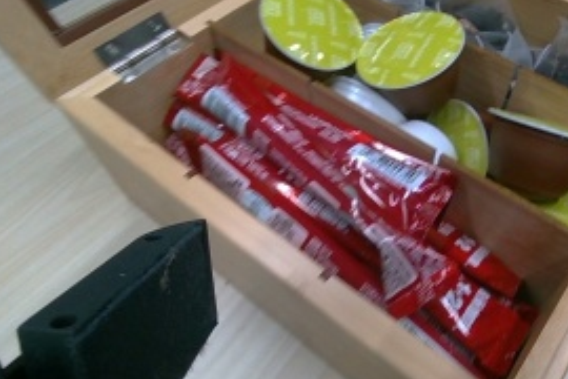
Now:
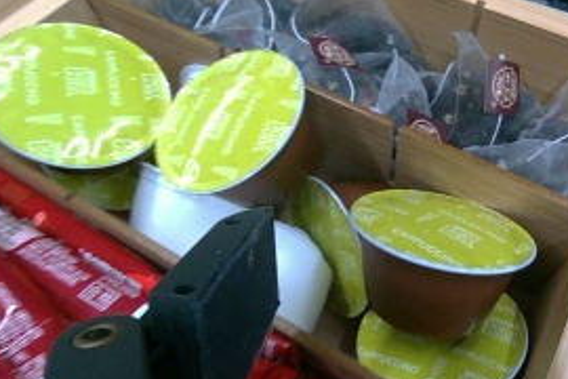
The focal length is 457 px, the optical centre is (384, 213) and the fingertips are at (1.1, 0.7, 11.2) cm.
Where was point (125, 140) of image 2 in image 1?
[337, 56]
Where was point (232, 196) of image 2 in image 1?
[396, 103]
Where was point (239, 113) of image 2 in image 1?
[420, 45]
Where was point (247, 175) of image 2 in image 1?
[425, 79]
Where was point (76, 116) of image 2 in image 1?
[313, 37]
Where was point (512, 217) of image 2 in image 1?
out of view
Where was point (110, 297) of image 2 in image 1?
[337, 137]
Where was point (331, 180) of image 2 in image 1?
[466, 100]
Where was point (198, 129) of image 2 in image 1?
[390, 53]
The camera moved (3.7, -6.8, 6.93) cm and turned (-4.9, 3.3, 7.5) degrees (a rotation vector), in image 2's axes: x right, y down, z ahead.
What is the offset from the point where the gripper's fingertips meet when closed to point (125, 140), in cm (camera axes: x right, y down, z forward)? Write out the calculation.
Same point in image 1: (337, 56)
Lens distortion: small
With the camera's turn undone = (337, 56) rotated by (4.9, -3.3, -7.5) degrees = (285, 19)
Parallax in x = 285 − 125 = 160 px
Pixels from centre = 285 − 384 = -99 px
Depth = (focal length × move right − pixels from centre × move ahead) ÷ parallax = (457 × 3.7 − (-99) × 6.93) ÷ 160 = (1690.9 − (-686.07)) ÷ 160 = 2376.97 ÷ 160 = 14.9 cm
Right of the camera = (x − centre x) × depth ÷ focal length = (125 − 384) × 14.9 ÷ 457 = -8.4 cm
Down from the camera = (y − centre y) × depth ÷ focal length = (140 − 213) × 14.9 ÷ 457 = -2.4 cm
From the fingertips = (right, down, depth) − fingertips = (-8.4, -2.4, 14.9) − (1.1, 0.7, 11.2) = (-9.5, -3.1, 3.7) cm
Between the fingers? no
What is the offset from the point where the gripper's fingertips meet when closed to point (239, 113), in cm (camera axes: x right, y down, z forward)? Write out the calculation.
Same point in image 1: (420, 45)
Lens distortion: small
With the camera's turn undone = (420, 45) rotated by (4.9, -3.3, -7.5) degrees = (369, -2)
Parallax in x = 369 − 239 = 130 px
Pixels from centre = 369 − 384 = -15 px
Depth = (focal length × move right − pixels from centre × move ahead) ÷ parallax = (457 × 3.7 − (-15) × 6.93) ÷ 130 = (1690.9 − (-103.95)) ÷ 130 = 1794.85 ÷ 130 = 13.8 cm
Right of the camera = (x − centre x) × depth ÷ focal length = (239 − 384) × 13.8 ÷ 457 = -4.4 cm
Down from the camera = (y − centre y) × depth ÷ focal length = (113 − 213) × 13.8 ÷ 457 = -3.0 cm
From the fingertips = (right, down, depth) − fingertips = (-4.4, -3.0, 13.8) − (1.1, 0.7, 11.2) = (-5.5, -3.7, 2.6) cm
Between the fingers? no
